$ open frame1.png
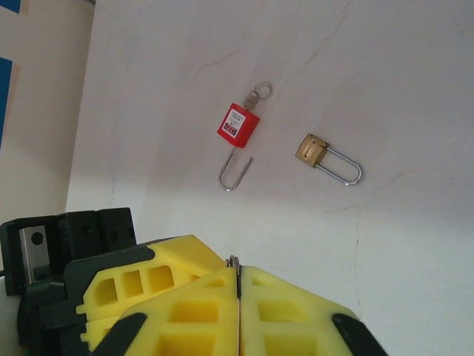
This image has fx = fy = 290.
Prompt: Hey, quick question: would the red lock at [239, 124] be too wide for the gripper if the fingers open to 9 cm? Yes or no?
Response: no

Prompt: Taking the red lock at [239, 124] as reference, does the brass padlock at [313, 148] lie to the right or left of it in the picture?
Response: right

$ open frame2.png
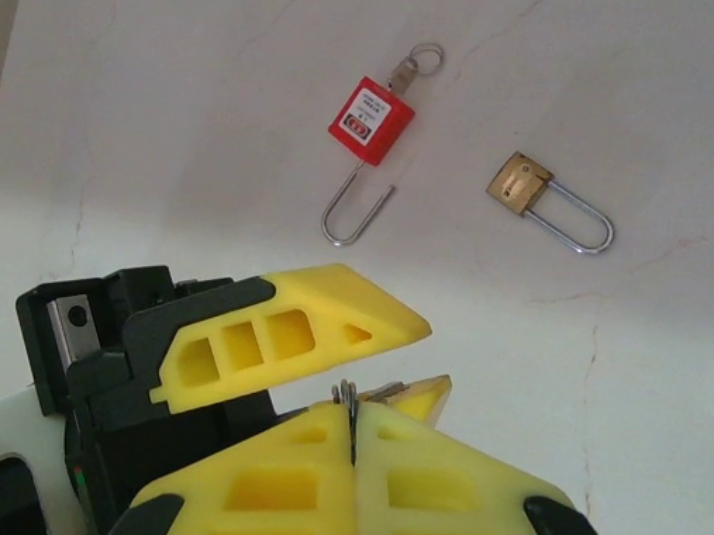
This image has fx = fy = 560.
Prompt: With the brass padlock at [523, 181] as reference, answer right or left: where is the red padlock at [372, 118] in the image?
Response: left

